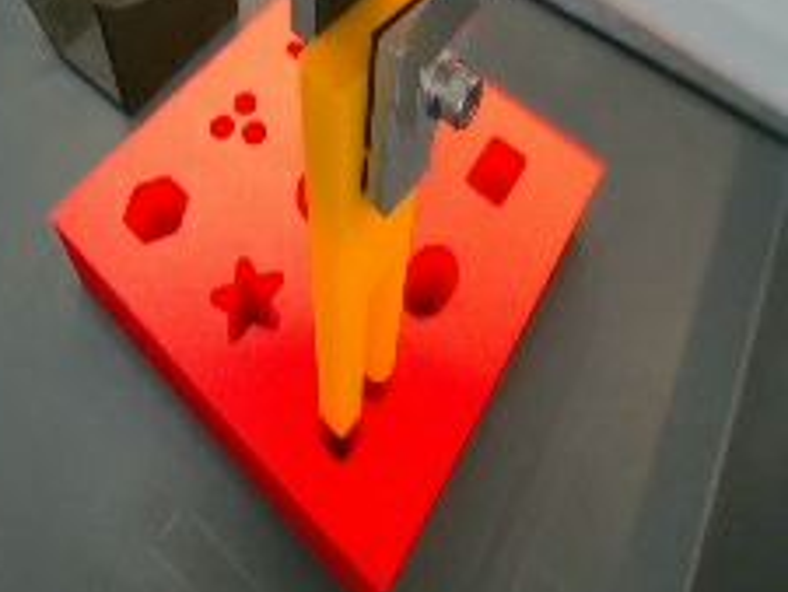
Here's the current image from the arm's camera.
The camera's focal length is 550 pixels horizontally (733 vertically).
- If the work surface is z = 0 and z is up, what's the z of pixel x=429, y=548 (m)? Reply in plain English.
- It's 0.000 meters up.
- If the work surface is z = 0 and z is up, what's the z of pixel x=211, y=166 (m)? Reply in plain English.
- Its height is 0.048 meters.
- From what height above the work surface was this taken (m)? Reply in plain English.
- The camera is at 0.289 meters.
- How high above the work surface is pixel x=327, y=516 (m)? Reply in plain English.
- Its height is 0.048 meters.
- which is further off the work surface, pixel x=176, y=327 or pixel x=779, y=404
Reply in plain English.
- It's pixel x=176, y=327.
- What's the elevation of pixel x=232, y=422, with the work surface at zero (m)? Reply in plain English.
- Its height is 0.048 meters.
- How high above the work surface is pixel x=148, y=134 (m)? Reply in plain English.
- Its height is 0.049 meters.
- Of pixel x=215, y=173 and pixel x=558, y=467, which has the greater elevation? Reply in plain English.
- Pixel x=215, y=173 is higher.
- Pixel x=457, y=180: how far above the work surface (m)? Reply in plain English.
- Its height is 0.048 meters.
